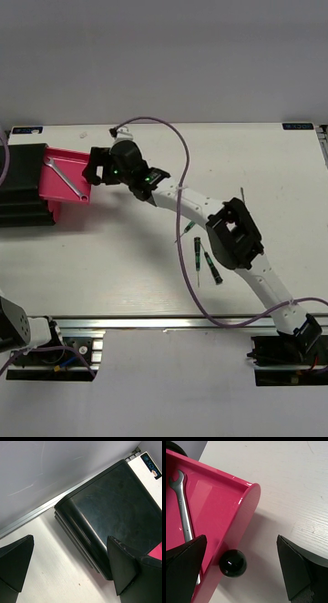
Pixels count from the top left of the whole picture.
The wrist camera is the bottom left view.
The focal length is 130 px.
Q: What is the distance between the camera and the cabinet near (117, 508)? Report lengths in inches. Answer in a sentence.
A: It's about 10.6 in away.
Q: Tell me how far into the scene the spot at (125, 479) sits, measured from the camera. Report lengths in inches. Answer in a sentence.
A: That's 11.1 in.
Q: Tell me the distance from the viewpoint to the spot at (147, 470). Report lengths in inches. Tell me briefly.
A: Roughly 20.4 in from the viewpoint.
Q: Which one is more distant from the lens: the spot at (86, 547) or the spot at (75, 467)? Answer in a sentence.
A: The spot at (75, 467) is further away.
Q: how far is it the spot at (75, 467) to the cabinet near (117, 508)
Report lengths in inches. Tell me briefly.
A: Just about 6.8 in.
